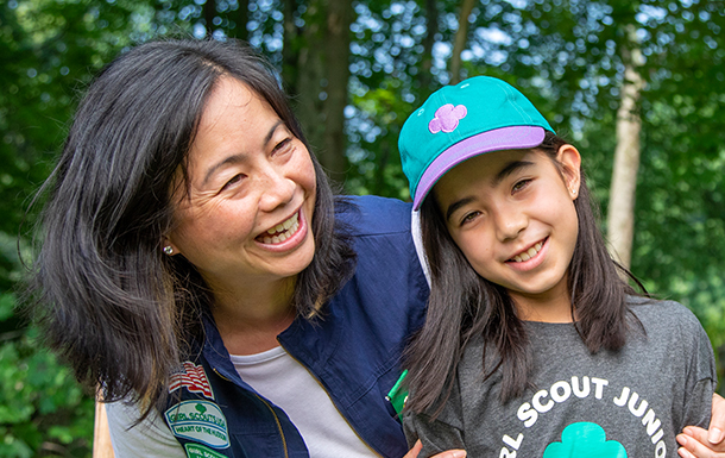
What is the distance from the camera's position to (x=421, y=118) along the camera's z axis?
175 cm

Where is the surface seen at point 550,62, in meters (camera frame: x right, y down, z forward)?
(1.85, -1.63, 6.06)

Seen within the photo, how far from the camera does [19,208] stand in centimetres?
513

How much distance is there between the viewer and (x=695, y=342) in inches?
65.0

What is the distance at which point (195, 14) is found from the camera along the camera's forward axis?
6.69m

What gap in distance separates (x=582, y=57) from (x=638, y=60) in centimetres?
39

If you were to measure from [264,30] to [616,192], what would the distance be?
16.9 feet

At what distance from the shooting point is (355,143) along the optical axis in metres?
7.20

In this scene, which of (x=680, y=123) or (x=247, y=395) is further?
(x=680, y=123)

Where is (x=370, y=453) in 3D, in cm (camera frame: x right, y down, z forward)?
(2, 69, 190)

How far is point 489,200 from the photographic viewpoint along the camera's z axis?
160cm

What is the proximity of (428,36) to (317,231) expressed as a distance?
6.06 metres

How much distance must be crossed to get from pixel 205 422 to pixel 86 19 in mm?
6582

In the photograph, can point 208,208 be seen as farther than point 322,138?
No

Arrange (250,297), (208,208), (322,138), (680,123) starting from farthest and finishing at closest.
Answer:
(680,123) → (322,138) → (250,297) → (208,208)

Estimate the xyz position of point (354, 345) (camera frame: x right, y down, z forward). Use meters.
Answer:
(-0.02, 0.35, 1.85)

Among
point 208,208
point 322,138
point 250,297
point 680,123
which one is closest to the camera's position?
point 208,208

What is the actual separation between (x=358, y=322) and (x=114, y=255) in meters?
0.72

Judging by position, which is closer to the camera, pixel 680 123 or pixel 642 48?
pixel 642 48

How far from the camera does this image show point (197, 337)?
182 centimetres

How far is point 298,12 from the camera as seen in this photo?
6.59 meters

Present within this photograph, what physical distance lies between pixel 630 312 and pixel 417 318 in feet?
1.94

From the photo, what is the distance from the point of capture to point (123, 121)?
1.52 metres
